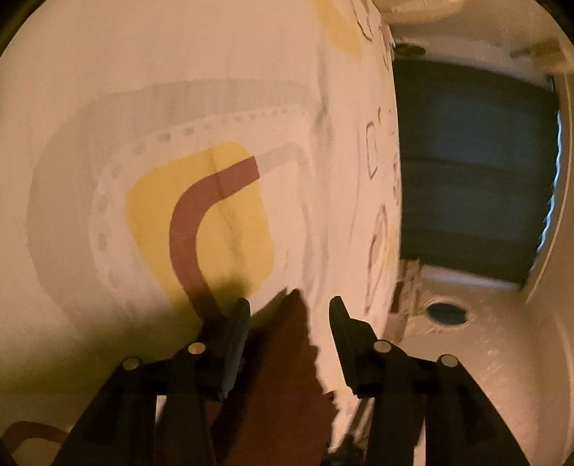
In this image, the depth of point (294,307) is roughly 16.3 cm.
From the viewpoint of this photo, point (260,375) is 11.9 cm away.
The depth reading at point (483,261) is 240.2 cm.
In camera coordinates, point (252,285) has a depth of 13.2 cm.
